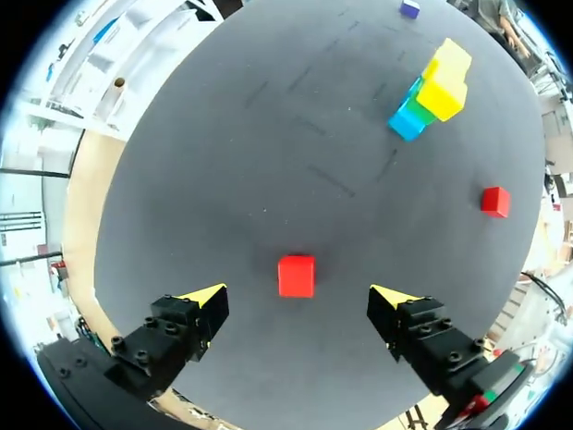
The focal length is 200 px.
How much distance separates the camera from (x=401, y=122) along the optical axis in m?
0.150

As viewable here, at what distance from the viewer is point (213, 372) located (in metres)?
0.208

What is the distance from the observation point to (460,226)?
15.5 cm

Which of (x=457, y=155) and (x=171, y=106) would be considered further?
(x=171, y=106)

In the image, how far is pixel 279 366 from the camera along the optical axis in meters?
0.191

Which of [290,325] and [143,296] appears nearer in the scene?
[290,325]

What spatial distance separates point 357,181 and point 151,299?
0.317 m

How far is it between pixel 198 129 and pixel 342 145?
168 mm

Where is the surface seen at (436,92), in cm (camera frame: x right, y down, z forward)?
(10.6, -9.0, 8.7)

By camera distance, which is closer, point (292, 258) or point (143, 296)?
point (292, 258)

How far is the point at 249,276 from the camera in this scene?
7.65 inches

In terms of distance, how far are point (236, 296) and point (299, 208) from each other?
0.389ft

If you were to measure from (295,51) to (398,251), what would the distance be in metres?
0.268

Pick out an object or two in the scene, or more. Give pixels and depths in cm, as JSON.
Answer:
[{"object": "tabletop", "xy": [270, 156], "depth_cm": 18.9}, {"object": "red cube", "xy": [296, 275], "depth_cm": 15.8}]

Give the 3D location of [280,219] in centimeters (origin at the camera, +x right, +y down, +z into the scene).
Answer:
(-0.6, 0.4, 18.8)

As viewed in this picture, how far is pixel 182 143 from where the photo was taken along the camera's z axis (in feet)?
0.680

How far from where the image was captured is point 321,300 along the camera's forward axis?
0.183 meters

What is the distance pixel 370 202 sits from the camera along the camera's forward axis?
0.174 metres
